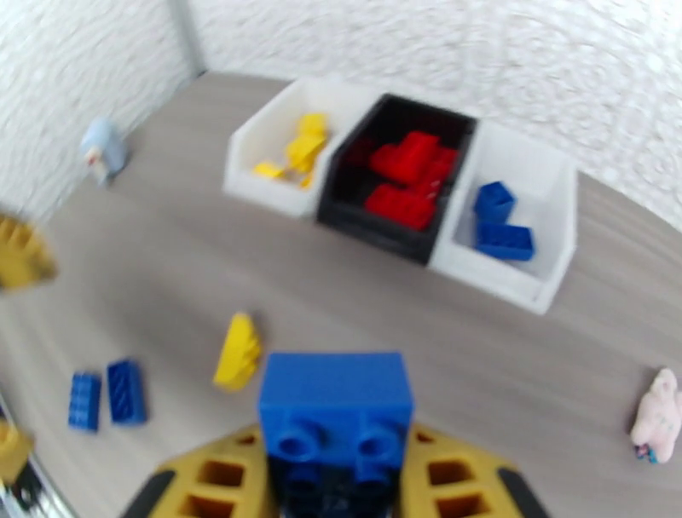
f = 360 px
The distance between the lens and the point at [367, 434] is 62 millimetres.
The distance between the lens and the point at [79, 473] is 237 millimetres.
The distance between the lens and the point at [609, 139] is 367 millimetres.
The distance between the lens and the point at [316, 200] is 345 millimetres.
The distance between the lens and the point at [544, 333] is 294 millimetres.
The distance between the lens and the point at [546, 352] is 284 millimetres.
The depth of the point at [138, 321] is 335 millimetres.
